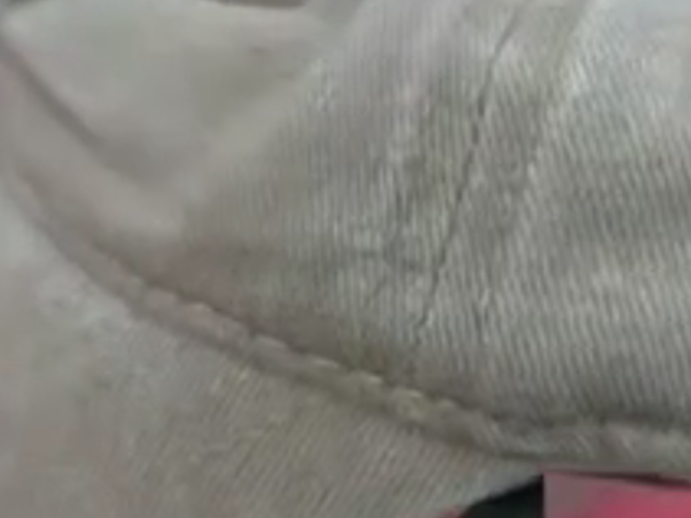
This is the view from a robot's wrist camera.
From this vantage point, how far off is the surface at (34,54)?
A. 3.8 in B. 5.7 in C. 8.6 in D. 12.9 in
B.

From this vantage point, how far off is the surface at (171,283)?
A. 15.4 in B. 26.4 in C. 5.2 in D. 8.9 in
C.

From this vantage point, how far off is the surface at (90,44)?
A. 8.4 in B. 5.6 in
B.

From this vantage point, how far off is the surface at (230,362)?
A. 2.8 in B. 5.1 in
B.

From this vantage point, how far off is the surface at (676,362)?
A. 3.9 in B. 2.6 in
A.

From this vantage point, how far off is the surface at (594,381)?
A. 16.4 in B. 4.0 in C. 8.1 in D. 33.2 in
B.

